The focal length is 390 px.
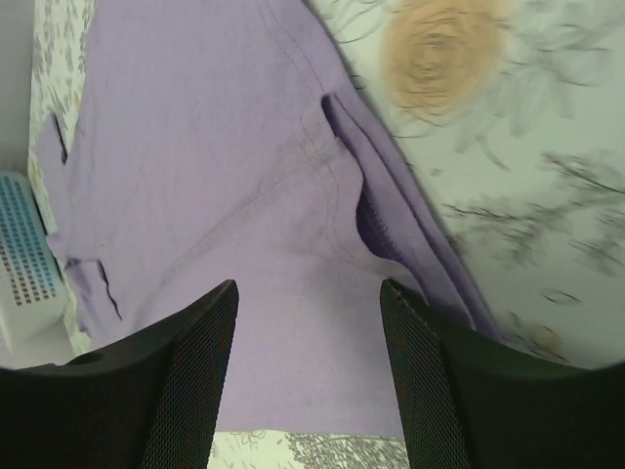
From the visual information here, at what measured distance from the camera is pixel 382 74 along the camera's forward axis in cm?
13.2

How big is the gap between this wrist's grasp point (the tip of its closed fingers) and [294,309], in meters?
0.052

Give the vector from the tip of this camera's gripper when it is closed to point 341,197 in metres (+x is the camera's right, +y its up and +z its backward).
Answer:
(0.013, 0.035, -0.002)

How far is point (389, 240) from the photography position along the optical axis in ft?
0.467

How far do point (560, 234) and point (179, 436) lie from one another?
110 millimetres

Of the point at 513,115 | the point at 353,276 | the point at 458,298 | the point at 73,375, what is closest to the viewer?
the point at 73,375

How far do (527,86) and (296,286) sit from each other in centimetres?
12.9

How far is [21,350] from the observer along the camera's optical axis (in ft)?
2.771

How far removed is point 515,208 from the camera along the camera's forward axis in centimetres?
11.1

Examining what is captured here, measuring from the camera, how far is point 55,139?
49.3 cm

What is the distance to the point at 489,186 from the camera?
0.115 m

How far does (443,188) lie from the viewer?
4.94 inches

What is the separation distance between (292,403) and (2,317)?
699mm

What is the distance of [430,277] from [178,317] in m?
0.083

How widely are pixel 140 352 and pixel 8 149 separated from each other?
0.876 m

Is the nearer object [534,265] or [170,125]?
[534,265]

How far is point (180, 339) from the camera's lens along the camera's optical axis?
88mm

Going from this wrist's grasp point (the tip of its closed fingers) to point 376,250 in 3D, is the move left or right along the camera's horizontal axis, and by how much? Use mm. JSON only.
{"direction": "right", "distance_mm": 26}

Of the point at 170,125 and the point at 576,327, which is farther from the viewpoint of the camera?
the point at 170,125

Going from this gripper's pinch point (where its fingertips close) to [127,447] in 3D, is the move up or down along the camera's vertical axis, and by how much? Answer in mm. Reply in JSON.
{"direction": "down", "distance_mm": 17}

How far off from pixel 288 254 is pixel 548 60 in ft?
0.422

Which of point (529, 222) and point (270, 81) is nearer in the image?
point (529, 222)

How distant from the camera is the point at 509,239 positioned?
0.374ft

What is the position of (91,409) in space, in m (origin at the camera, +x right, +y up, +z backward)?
(-0.031, -0.024, -0.053)

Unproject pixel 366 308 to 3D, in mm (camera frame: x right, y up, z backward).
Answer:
(22, -29, -160)

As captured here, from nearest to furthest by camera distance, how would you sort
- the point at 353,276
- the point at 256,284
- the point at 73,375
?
the point at 73,375 → the point at 353,276 → the point at 256,284

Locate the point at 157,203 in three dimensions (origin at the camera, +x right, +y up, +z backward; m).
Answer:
(-0.120, 0.027, -0.296)
